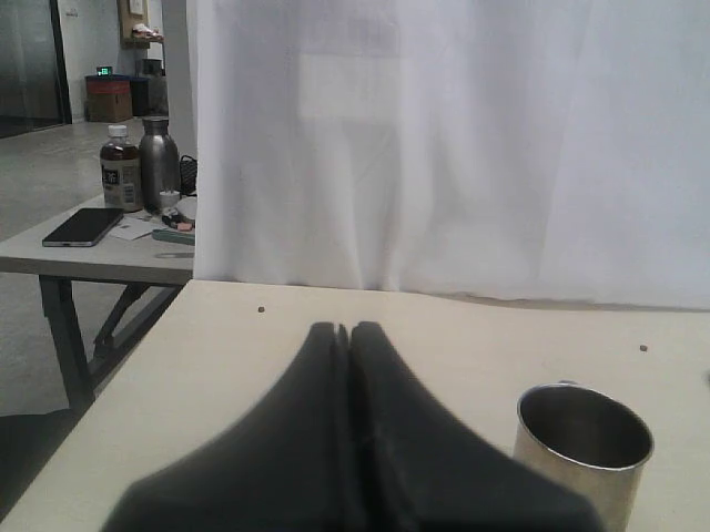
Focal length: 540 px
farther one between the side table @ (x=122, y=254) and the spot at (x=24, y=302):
the spot at (x=24, y=302)
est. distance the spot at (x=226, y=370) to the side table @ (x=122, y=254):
38 centimetres
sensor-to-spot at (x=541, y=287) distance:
70 centimetres
